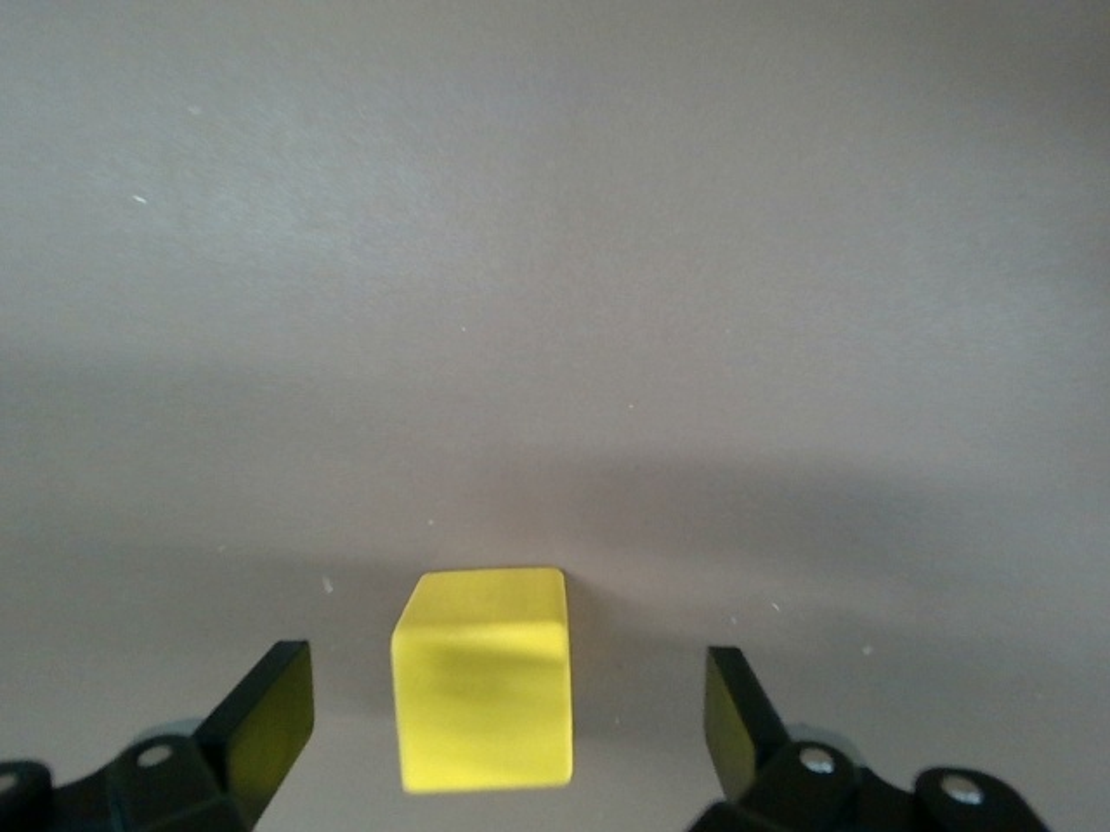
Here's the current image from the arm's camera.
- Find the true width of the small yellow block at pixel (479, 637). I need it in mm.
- 49 mm
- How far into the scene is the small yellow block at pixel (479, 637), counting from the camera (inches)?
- 7.5 in
